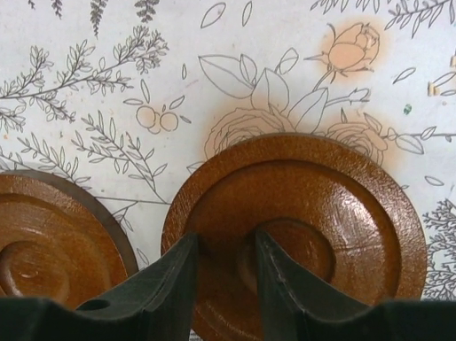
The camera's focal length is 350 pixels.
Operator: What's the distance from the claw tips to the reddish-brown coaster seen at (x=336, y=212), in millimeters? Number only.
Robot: 47
